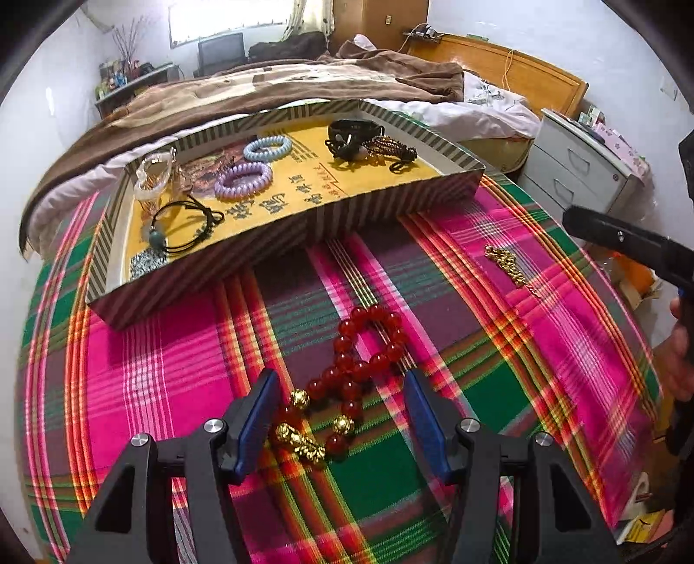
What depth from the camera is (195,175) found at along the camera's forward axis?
225 mm

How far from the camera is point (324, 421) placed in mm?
115

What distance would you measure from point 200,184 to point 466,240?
0.24 m

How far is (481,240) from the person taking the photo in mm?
190

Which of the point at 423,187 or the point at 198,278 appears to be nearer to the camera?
the point at 198,278

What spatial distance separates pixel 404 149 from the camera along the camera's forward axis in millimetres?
238

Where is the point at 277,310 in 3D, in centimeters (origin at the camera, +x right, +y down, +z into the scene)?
(-3.7, 0.4, 14.7)

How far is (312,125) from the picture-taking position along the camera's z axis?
298 mm

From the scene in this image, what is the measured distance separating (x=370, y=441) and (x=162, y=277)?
0.14m

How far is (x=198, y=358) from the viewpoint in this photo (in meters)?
0.13

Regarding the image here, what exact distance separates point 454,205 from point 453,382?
0.16 m

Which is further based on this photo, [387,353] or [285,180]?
[285,180]

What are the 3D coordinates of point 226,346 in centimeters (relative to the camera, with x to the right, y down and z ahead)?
(-6.3, 2.3, 13.3)

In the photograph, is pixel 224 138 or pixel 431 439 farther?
pixel 224 138

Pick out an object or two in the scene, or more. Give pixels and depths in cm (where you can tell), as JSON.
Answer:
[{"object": "striped tray", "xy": [278, 226], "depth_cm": 14.1}, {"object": "red bead bracelet", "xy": [356, 369]}, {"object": "gold chain", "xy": [510, 267]}]

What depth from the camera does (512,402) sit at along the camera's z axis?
0.392ft

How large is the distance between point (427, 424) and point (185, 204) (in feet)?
0.71

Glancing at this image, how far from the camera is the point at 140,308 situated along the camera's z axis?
0.423 ft
